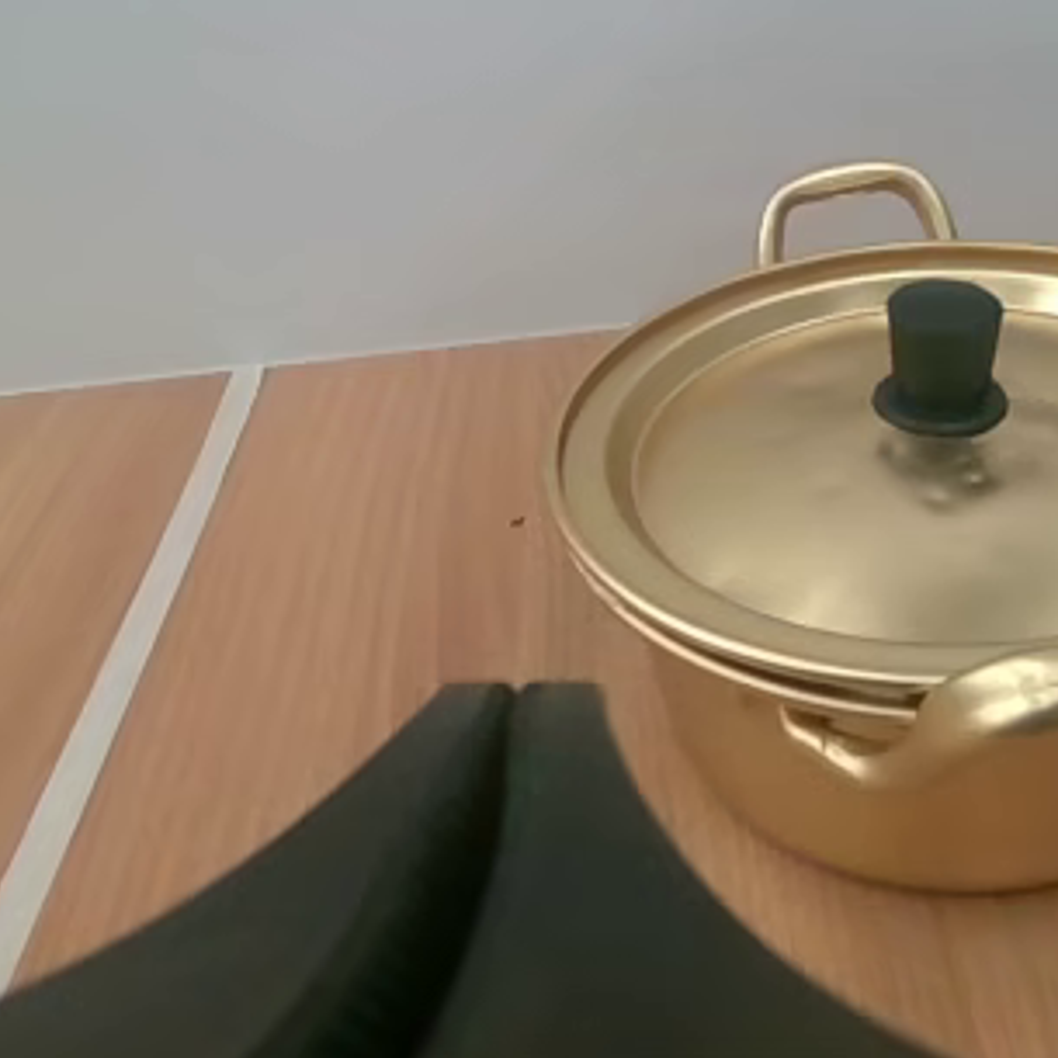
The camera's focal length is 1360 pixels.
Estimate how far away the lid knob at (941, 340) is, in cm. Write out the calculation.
Physical size ≈ 3.2 cm
Edges: (941, 279), (941, 435)
Size in the image = 435 - 279 = 156 px
Distance = focal length × physical size / size in the image = 1360 × 3.2 / 156 = 27.9 cm
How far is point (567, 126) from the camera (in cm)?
45.8
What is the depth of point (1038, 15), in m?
0.445
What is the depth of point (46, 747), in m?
0.330
